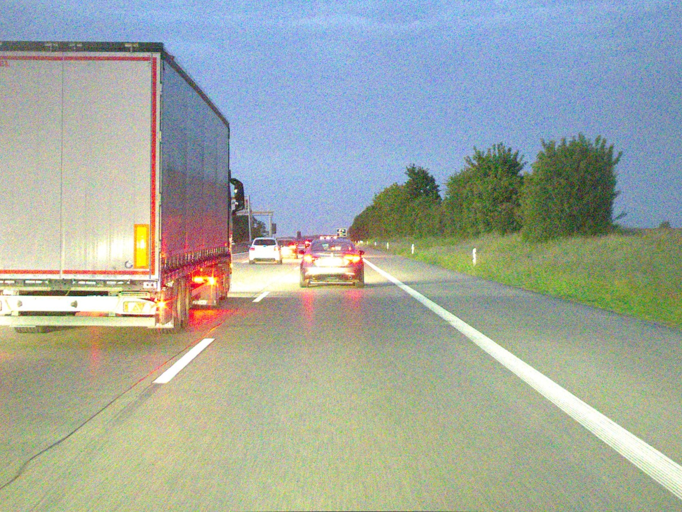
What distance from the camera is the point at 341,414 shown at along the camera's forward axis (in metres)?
12.4

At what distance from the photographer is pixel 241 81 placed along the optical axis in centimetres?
1769

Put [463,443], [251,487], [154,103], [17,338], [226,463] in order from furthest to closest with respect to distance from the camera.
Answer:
[17,338]
[154,103]
[463,443]
[226,463]
[251,487]

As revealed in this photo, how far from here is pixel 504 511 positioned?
26.6ft

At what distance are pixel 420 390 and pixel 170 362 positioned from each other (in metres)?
3.99

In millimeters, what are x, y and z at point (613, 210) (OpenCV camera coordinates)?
(12553, -2064, 67192)

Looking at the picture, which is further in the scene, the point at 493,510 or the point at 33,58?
the point at 33,58

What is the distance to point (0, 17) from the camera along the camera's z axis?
17355 millimetres

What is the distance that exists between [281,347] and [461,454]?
9443 mm

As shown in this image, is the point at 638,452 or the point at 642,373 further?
the point at 642,373

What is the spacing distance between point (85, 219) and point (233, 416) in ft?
19.9

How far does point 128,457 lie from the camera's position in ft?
32.6

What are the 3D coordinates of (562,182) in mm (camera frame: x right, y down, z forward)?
(10339, -3392, 67980)

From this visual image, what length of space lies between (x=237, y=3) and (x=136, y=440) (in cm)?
798

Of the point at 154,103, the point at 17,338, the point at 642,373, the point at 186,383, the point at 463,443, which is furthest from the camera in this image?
the point at 17,338

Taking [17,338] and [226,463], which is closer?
[226,463]

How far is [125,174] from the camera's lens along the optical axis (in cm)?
1748

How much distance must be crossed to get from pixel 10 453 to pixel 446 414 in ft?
12.9

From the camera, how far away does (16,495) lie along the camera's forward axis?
8512mm

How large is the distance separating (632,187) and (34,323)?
175 feet

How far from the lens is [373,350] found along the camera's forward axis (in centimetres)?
1904

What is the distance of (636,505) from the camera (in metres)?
8.27

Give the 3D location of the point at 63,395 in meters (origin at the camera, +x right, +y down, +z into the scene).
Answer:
(-2.62, 1.31, 13.82)
